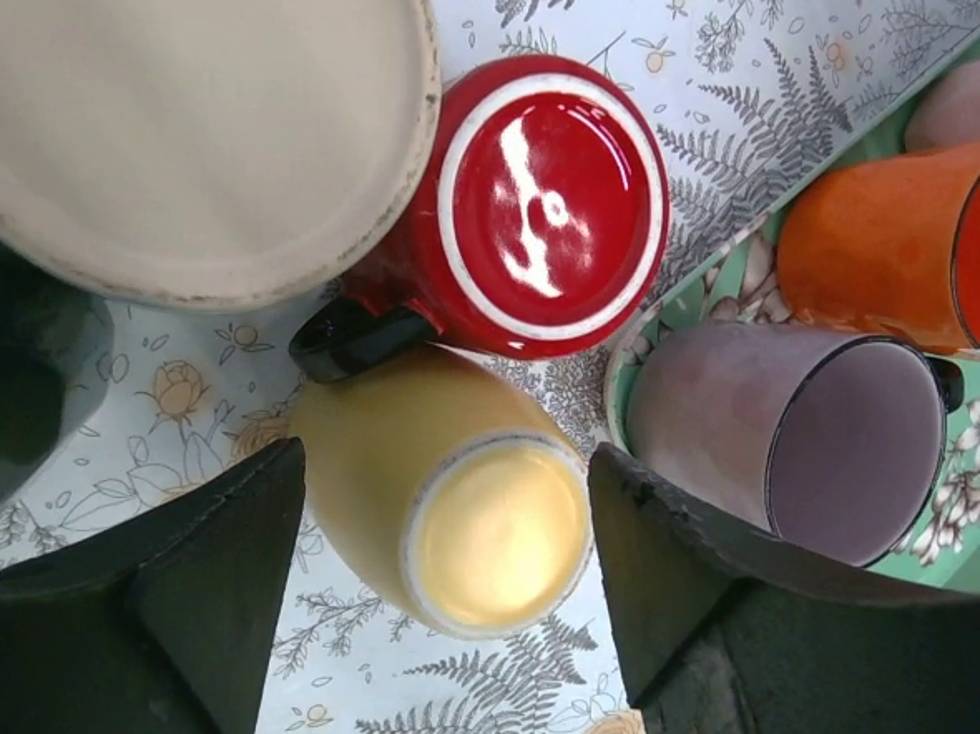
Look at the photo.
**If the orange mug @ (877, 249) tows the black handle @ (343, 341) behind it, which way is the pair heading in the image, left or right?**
Right.

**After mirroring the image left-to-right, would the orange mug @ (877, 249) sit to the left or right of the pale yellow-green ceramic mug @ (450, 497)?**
Left.

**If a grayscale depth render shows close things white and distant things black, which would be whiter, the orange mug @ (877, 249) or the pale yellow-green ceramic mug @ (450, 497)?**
The pale yellow-green ceramic mug.

